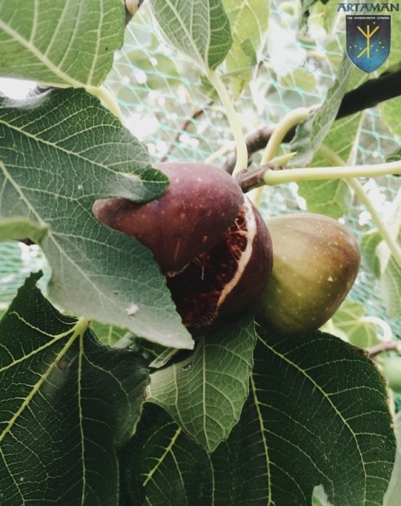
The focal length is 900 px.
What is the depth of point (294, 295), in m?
0.318
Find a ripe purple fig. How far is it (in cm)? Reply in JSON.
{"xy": [199, 240], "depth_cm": 28.2}
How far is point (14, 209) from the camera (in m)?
0.287
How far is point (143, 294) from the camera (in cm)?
27.2
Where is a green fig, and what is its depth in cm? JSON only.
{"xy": [307, 273], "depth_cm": 31.7}
